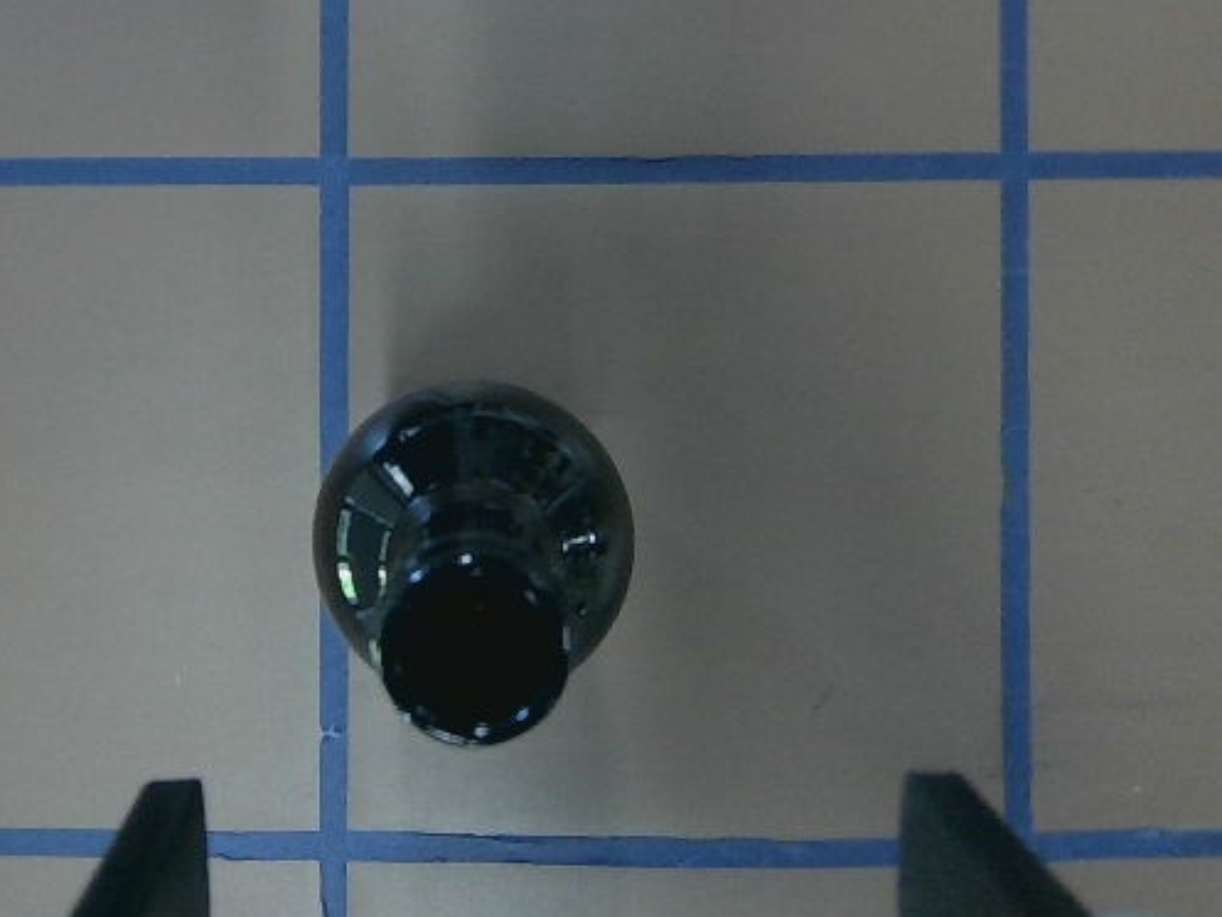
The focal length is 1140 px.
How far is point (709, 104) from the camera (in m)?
0.402
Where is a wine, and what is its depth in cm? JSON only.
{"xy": [475, 586], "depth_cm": 15.4}
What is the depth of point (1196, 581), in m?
0.400
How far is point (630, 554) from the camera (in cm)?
25.7
